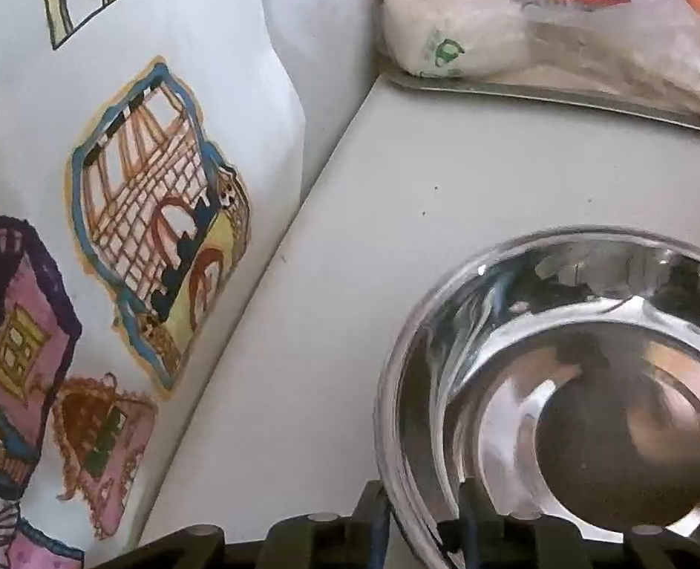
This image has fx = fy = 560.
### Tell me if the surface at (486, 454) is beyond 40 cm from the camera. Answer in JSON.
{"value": false}

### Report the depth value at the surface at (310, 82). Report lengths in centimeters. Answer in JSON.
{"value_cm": 28.0}

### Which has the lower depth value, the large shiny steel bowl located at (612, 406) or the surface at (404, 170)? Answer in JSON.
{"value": "large shiny steel bowl located at (612, 406)"}

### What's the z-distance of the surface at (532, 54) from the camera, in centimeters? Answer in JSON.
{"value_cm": 32.5}

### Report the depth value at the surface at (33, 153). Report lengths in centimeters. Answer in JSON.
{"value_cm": 12.2}

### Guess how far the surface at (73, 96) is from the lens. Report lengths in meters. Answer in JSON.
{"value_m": 0.132}

